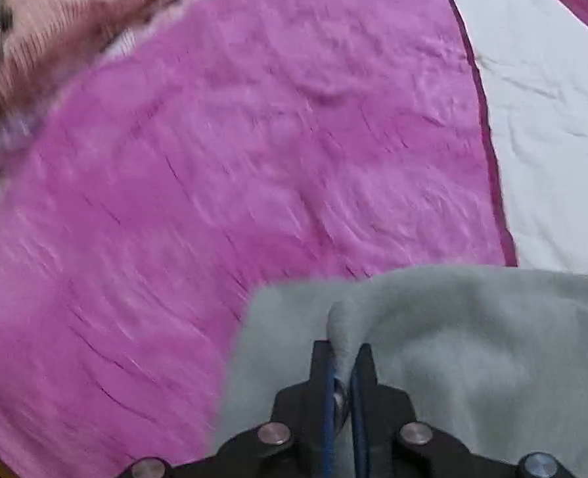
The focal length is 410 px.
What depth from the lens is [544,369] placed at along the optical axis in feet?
0.500

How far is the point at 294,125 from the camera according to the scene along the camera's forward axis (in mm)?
299

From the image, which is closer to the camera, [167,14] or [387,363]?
[387,363]

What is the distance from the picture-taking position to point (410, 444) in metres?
0.068

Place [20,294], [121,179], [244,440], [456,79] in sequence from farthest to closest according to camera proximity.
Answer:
[456,79], [121,179], [20,294], [244,440]

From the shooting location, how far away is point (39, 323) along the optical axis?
0.588ft

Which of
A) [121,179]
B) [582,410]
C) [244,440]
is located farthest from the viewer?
[121,179]

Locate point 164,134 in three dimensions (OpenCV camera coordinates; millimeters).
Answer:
(-102, -81, 297)

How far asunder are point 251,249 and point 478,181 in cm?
15.8

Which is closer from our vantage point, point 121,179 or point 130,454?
point 130,454

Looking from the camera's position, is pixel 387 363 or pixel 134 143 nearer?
pixel 387 363

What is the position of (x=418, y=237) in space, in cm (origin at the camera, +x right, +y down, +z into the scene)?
(7.0, -0.1, 22.0)

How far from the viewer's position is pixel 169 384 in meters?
0.163

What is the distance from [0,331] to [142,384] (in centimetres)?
9.6

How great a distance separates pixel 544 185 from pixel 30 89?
487 mm

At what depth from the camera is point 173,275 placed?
21.0cm

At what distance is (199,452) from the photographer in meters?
0.145

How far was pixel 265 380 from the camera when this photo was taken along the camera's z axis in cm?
16.2

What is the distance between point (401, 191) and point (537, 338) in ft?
0.409

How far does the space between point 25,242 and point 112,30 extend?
1.231 feet

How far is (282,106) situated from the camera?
12.51 inches

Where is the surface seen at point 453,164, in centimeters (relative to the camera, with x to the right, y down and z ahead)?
(11.2, -5.4, 26.5)

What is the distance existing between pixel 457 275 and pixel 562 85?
1.147 ft
